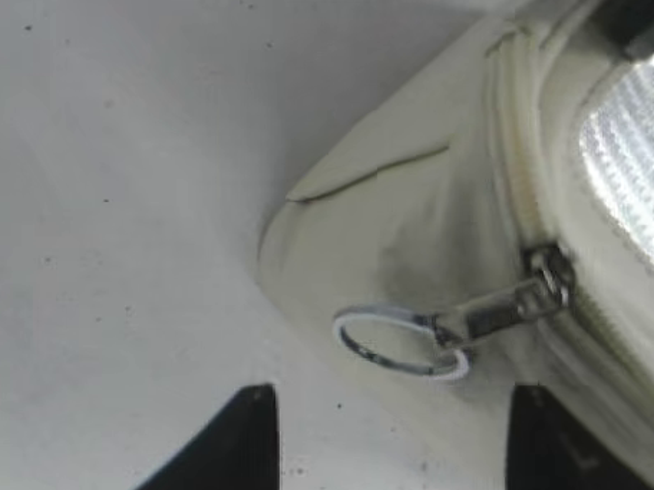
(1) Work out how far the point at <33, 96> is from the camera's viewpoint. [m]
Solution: 0.224m
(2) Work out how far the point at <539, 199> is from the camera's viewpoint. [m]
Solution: 0.118m
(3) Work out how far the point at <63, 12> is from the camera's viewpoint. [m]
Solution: 0.232m
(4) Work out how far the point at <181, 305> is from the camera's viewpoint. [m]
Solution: 0.230m
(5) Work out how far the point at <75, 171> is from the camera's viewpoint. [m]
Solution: 0.224m
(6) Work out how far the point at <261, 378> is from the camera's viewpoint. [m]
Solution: 0.236m
